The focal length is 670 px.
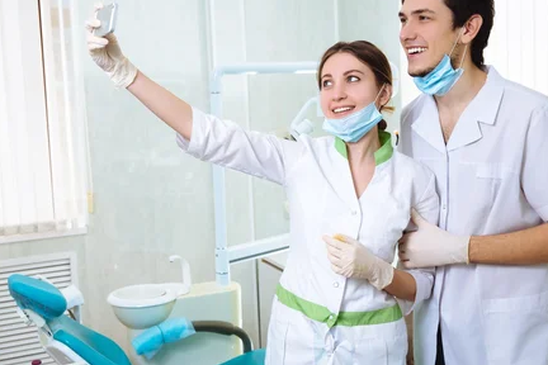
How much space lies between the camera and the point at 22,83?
3.26 metres

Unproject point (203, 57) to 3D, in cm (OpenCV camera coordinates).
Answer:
(-33, -59, 317)

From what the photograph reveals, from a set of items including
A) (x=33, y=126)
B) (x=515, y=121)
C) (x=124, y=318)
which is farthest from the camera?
(x=33, y=126)

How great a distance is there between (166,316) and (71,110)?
3.81 ft

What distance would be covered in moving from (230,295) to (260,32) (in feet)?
4.14

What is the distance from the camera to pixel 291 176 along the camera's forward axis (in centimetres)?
151

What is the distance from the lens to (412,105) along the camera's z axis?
5.39 ft

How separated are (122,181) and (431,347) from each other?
194 cm

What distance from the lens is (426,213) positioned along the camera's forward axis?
1511 millimetres

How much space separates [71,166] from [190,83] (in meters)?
0.77

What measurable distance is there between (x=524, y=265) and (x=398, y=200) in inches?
12.4

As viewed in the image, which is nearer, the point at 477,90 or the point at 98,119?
the point at 477,90

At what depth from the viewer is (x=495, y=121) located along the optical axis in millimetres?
1461

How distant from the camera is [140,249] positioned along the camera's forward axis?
3190 mm

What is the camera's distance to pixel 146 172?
10.3ft

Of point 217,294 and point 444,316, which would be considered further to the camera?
point 217,294

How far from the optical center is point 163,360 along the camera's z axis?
285cm

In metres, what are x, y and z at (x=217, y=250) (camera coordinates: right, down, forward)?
(-0.21, 0.26, 2.55)

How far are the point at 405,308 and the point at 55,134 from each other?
2342 millimetres

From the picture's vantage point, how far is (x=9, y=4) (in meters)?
3.21

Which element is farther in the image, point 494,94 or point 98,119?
point 98,119

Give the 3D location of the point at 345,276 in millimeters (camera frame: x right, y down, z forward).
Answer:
(151, 199, 1419)

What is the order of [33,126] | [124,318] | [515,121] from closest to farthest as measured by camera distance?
[515,121] < [124,318] < [33,126]
